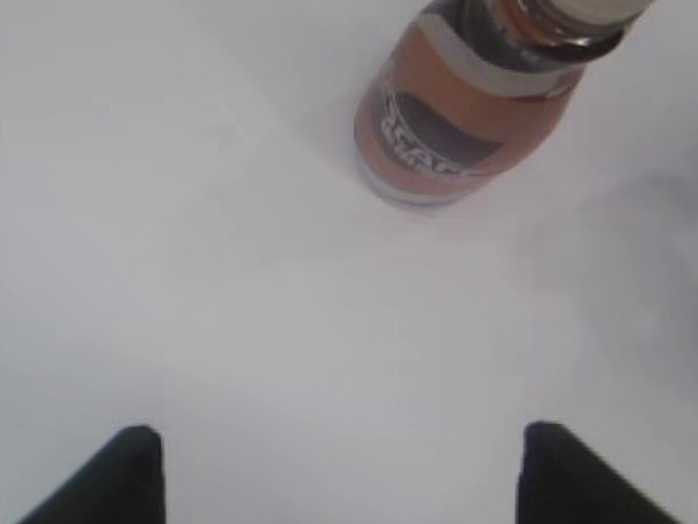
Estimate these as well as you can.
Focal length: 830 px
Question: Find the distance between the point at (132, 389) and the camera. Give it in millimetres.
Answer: 295 millimetres

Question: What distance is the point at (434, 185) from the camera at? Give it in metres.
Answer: 0.288 metres

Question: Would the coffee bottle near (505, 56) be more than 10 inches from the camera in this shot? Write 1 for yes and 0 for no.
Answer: 0

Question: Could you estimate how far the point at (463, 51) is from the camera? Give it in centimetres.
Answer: 22.5 centimetres

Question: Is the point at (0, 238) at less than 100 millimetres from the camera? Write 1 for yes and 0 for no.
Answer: 0

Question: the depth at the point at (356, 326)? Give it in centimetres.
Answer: 31.6 centimetres

